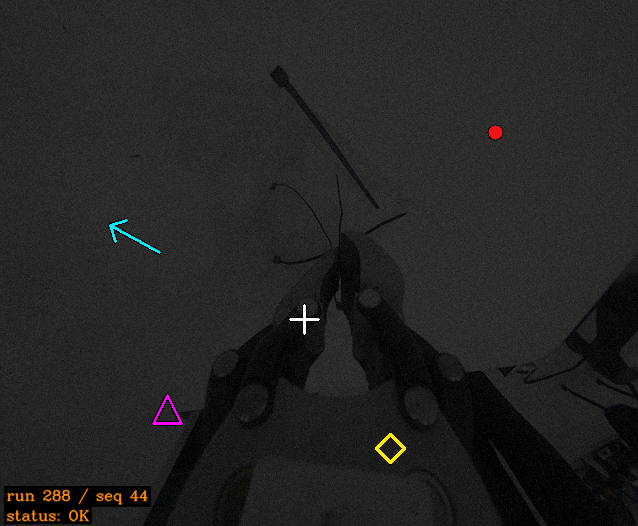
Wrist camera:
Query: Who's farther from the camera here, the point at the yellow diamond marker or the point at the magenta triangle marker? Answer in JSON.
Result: {"value": "point at the magenta triangle marker"}
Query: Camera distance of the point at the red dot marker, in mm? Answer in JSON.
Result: {"value_mm": 146}
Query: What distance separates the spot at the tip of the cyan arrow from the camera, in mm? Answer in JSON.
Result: {"value_mm": 127}
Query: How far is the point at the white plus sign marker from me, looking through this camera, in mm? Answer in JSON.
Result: {"value_mm": 82}
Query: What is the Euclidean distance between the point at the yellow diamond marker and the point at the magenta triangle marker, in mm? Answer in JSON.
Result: {"value_mm": 258}
